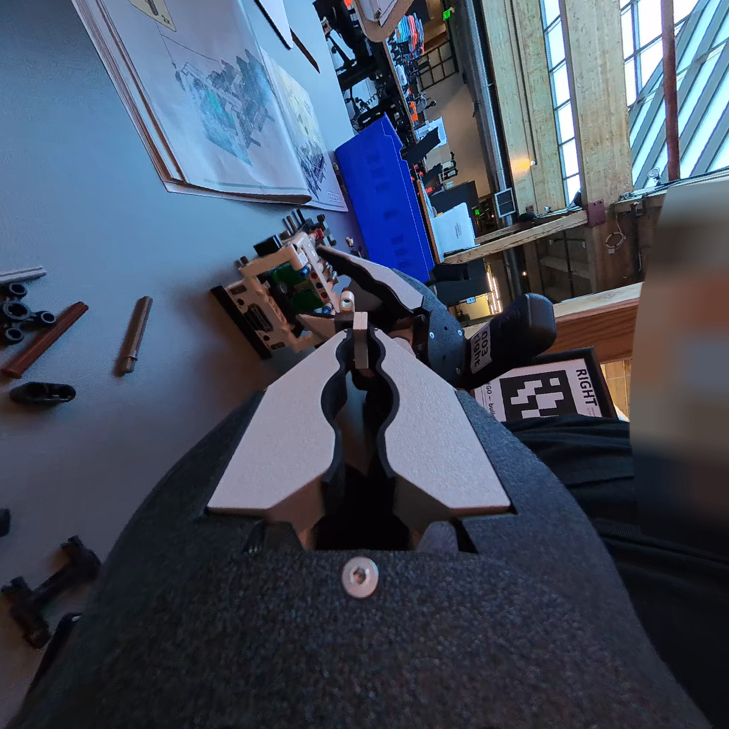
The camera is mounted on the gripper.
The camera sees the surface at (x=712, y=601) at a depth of 20.0 cm.
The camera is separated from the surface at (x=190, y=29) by 23.4 cm.
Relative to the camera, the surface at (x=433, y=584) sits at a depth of 4.9 cm.
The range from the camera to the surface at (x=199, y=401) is 18.0 cm.
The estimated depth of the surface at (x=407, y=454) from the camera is 7.6 cm.
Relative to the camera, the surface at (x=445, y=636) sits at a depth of 4.3 cm.
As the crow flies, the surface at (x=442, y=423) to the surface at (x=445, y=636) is 4.8 cm.
